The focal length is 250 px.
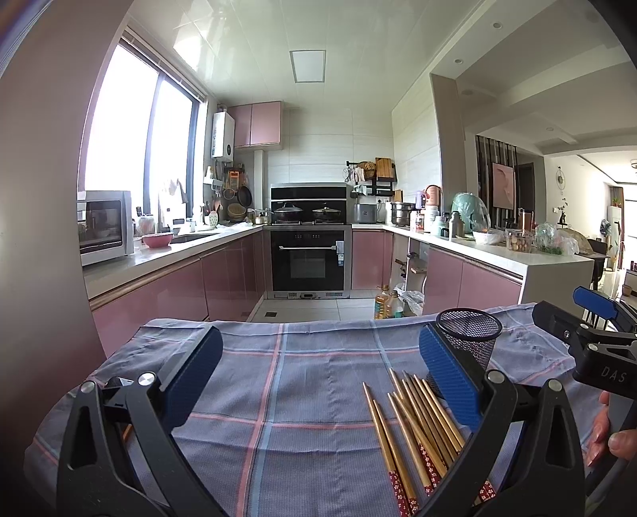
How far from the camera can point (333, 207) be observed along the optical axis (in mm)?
2752

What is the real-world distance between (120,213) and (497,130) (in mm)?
4179

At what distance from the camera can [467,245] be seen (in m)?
0.976

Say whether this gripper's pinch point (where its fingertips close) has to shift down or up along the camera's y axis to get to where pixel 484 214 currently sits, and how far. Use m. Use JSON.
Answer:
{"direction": "up", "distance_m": 0.347}

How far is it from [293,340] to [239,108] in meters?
2.937

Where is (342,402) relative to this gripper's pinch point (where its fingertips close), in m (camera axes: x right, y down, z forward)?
(0.027, 0.139, 0.125)

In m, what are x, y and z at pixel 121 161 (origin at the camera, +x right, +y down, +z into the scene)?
(-1.284, -0.619, 1.099)

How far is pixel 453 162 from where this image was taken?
167.7 cm

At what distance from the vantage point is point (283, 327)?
0.444 metres

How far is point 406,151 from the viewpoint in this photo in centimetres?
240.3

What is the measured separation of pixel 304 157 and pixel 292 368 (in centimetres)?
286.0

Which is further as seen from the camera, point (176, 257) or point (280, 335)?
point (176, 257)

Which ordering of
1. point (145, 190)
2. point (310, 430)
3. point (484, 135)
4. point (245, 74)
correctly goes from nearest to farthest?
point (310, 430)
point (145, 190)
point (245, 74)
point (484, 135)

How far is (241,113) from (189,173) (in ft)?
3.294

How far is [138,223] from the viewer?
3.861 ft

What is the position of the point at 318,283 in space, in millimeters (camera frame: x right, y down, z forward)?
(-20, 277, 2549)

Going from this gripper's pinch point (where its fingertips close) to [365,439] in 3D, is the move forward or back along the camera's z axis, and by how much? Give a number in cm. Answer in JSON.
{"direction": "forward", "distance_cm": 6.6}

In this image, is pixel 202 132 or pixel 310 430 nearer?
pixel 310 430

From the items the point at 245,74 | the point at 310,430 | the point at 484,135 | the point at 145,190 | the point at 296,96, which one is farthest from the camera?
the point at 484,135

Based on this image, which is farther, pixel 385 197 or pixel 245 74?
pixel 385 197

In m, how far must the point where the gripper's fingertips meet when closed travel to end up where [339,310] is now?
2.224

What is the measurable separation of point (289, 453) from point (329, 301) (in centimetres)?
236.3

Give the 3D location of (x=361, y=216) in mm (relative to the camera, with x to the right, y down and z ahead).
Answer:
(435, -426, 2558)

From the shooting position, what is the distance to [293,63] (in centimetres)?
165.2

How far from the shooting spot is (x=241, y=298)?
1.773 m

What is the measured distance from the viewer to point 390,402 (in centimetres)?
24.9

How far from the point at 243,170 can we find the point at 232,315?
1962 millimetres
